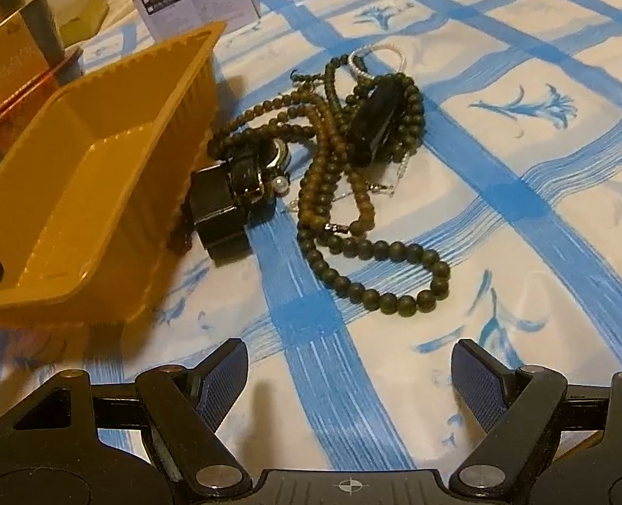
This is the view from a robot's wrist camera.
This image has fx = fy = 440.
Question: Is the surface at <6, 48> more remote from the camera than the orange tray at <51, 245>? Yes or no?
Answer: Yes.

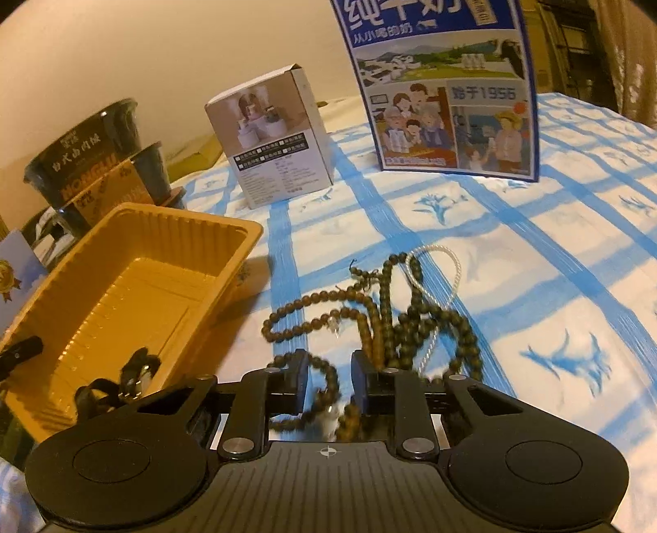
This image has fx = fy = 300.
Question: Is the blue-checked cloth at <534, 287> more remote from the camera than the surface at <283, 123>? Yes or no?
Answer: No.

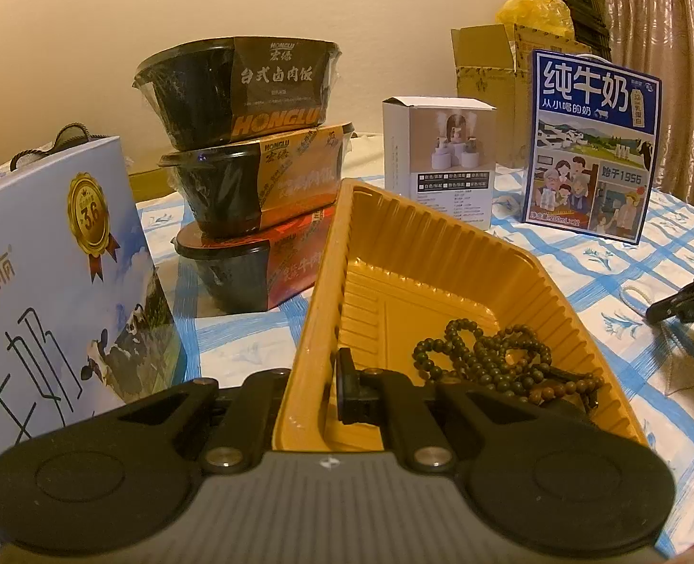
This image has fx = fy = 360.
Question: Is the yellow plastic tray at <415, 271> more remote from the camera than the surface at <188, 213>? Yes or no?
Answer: No.

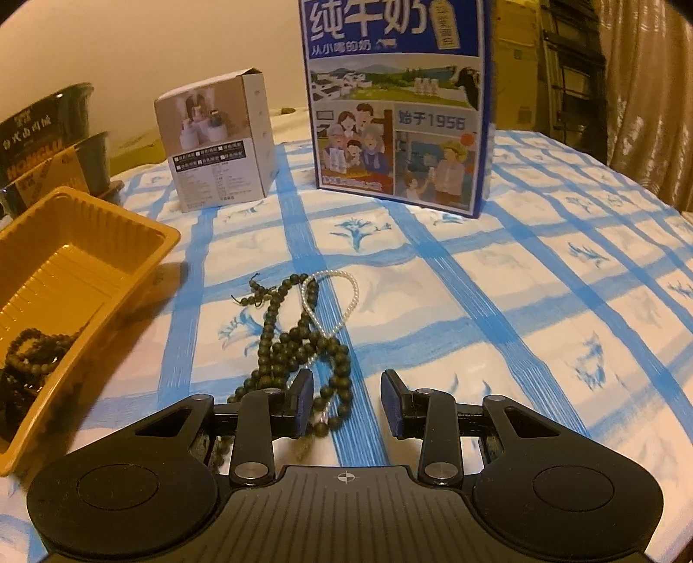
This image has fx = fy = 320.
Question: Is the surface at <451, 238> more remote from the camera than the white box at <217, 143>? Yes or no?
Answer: No.

